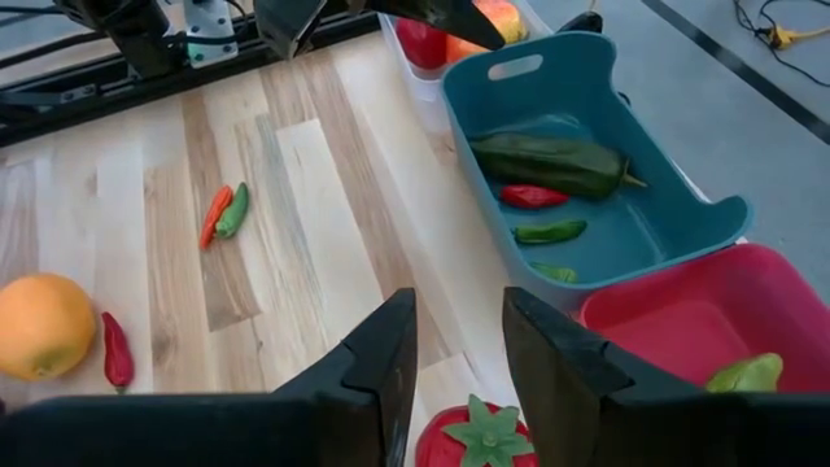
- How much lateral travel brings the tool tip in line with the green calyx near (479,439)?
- 1.8 centimeters right
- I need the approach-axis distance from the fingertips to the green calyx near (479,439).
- 6.6 centimeters
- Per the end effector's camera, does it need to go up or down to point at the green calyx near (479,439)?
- down
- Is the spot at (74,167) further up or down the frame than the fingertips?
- up
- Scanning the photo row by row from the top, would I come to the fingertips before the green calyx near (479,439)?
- yes
